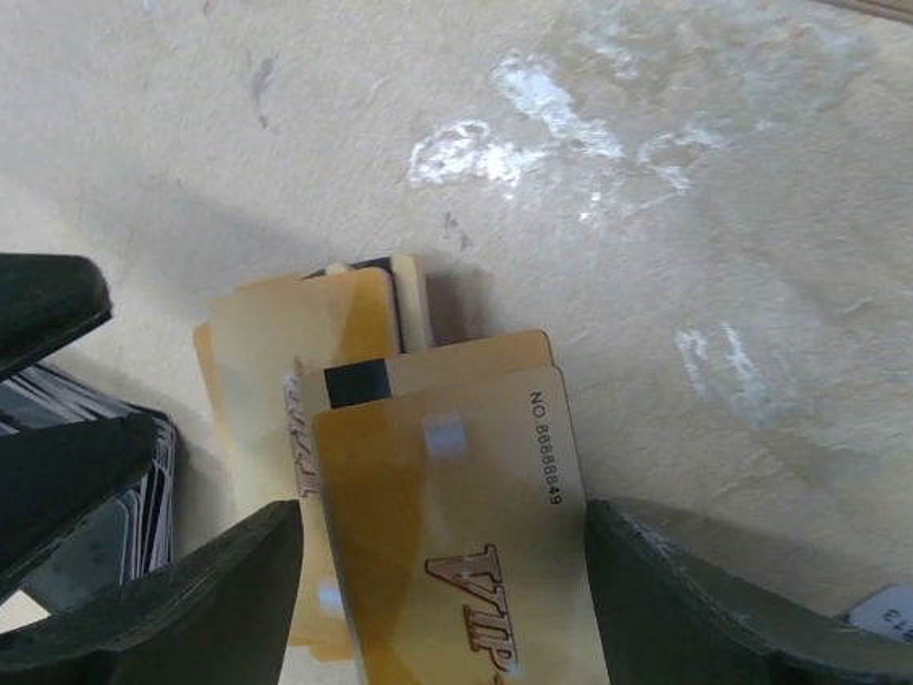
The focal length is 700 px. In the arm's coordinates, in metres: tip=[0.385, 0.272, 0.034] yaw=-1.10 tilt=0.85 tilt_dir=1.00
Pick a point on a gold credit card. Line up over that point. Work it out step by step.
Gold credit card: at (453, 491)
Going straight down, the gripper lands at: (440, 521)
Error right in the picture ≈ 0.006 m
Error up in the picture ≈ 0.008 m
Picture right, in the arm's axes = (cos(yaw), sin(yaw)) = (cos(-1.10), sin(-1.10)) = (0.454, -0.891)
Picture up, in the arm's axes = (-sin(yaw), cos(yaw)) = (0.891, 0.454)
Move = error right * picture right + error up * picture up = 0.006 * (0.454, -0.891) + 0.008 * (0.891, 0.454) = (0.010, -0.002) m
Goal = tip + move = (0.385, 0.272) + (0.010, -0.002) = (0.395, 0.270) m
Distance to move = sqrt(0.010^2 + (-0.002)^2) = 0.010 m
Lined up already (within 0.02 m)? 0.010 < 0.02, so yes
